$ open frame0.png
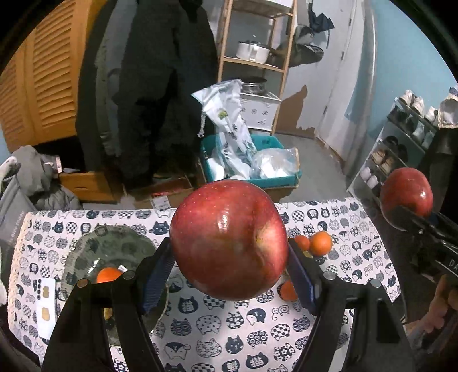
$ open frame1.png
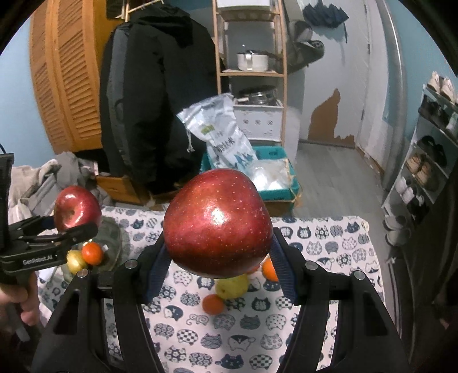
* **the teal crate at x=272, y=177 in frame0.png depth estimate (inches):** 23.8
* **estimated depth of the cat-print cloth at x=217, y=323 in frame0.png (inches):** 9.4
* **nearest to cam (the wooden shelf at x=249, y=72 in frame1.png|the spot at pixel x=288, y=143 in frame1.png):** wooden shelf at x=249, y=72 in frame1.png
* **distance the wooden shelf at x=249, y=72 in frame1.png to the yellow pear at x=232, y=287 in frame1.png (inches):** 29.8
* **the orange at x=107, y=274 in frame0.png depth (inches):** 9.3
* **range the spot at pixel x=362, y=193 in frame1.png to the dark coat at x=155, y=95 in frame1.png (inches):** 54.7
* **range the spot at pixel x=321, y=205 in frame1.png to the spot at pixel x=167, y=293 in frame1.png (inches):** 38.7
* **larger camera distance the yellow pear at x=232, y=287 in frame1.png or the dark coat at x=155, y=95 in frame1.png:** dark coat
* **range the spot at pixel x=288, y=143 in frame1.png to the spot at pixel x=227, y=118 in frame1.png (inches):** 25.3
